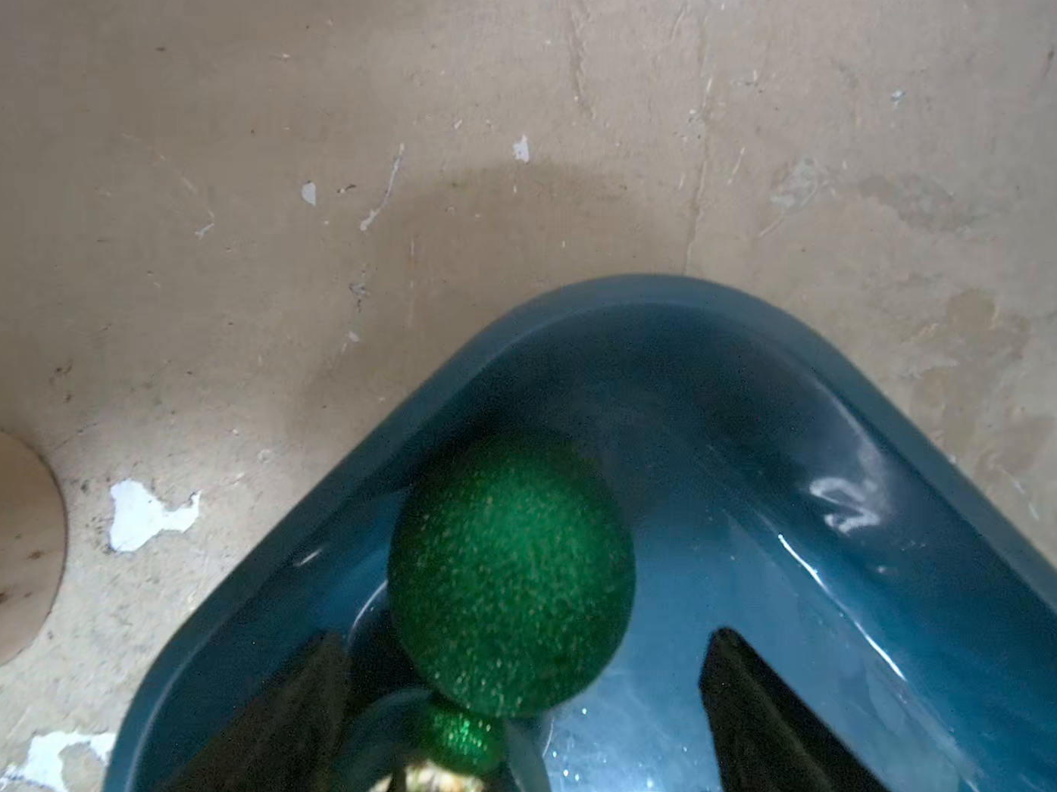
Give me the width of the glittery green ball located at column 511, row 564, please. 2.1 in.
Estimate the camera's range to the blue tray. 5.5 in.
